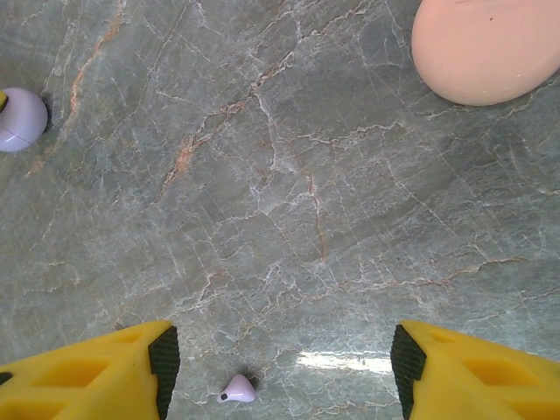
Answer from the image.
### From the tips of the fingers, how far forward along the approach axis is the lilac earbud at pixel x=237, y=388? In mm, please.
60 mm

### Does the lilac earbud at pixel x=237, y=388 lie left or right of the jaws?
left

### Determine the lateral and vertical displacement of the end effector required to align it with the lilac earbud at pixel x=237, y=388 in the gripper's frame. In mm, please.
left 26 mm, down 104 mm

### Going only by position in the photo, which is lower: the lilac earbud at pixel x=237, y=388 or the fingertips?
the lilac earbud at pixel x=237, y=388

